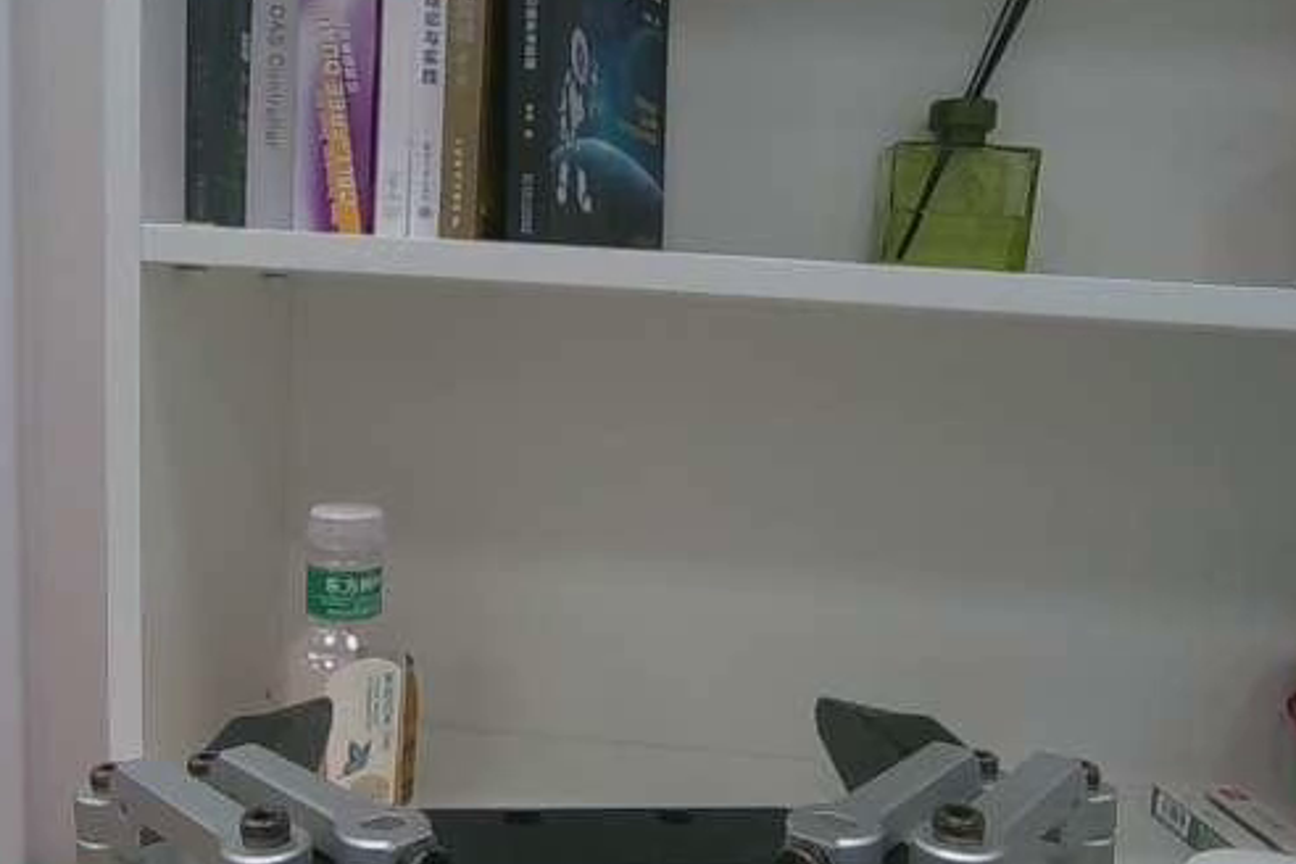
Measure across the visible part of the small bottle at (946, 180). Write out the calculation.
True size: about 8.8 cm
Edge pixels: (886, 176), (1035, 188)
Size in pixels = sqrt((1035 - 886)^2 + (188 - 176)^2) = 149 px
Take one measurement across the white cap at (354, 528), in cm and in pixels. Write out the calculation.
True size: about 3.7 cm
Edge pixels: (309, 528), (383, 528)
Size in pixels = 383 - 309 = 74 px
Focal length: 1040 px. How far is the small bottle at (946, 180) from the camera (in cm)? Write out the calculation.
Depth = focal length * true size / size in pixels = 1040 * 8.8 / 149 = 61.4 cm
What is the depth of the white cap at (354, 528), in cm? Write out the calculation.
Depth = focal length * true size / size in pixels = 1040 * 3.7 / 74 = 52.0 cm
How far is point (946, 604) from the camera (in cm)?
70.8
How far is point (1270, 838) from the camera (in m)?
0.61
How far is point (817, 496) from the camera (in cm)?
70.4
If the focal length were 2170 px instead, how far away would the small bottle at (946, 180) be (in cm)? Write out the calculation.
Depth = focal length * true size / size in pixels = 2170 * 8.8 / 149 = 128.2 cm
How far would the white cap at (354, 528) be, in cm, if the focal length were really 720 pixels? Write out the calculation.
Depth = focal length * true size / size in pixels = 720 * 3.7 / 74 = 36.0 cm
